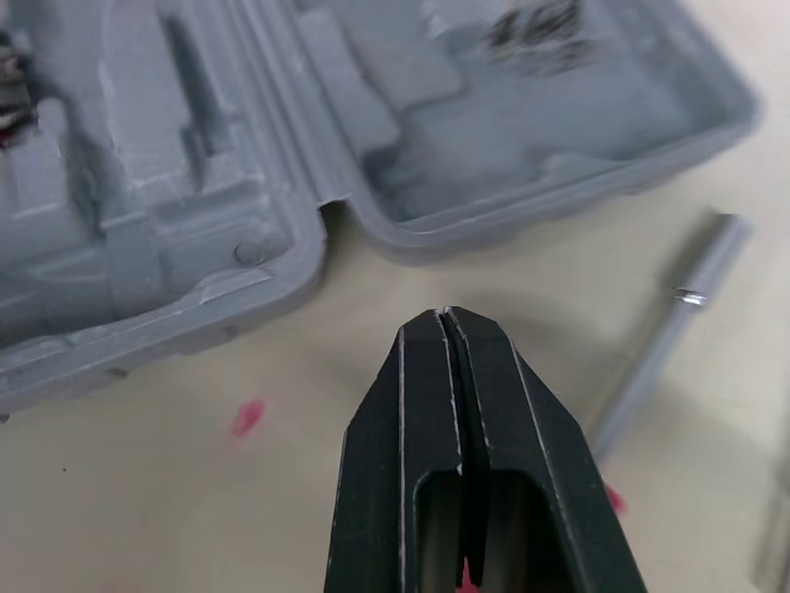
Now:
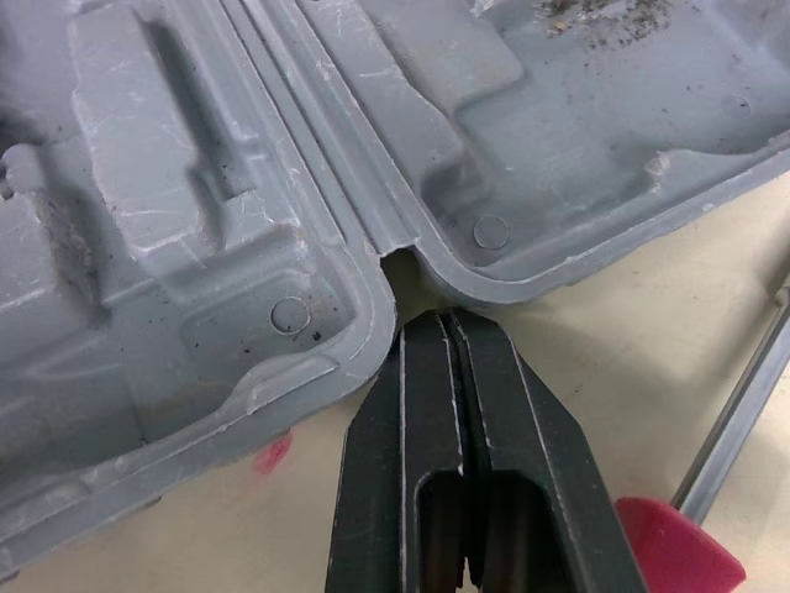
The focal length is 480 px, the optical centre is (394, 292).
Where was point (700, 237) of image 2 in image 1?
[606, 242]
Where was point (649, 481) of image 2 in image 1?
hidden
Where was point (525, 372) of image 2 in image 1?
on the gripper
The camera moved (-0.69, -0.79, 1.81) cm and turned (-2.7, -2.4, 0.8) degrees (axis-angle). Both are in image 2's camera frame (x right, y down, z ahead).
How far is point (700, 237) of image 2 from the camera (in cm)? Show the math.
Same point in image 1: (606, 242)
Lens distortion: small
With the camera's turn undone = (606, 242) rotated by (2.7, 2.4, -0.8) degrees = (631, 215)
Disparity in x = 631 - 700 = -69 px
Pixels from centre = 631 - 394 = 237 px
Depth = (focal length * move right - pixels from centre * move ahead) / disparity = (480 * (-0.69) - 237 * 1.81) / (-69) = (-331.2 - 428.97) / (-69) = -760.17 / (-69) = 11.0 cm
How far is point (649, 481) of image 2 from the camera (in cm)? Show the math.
Same point in image 1: hidden, so can't triangulate
Depth ~ 9.2 cm
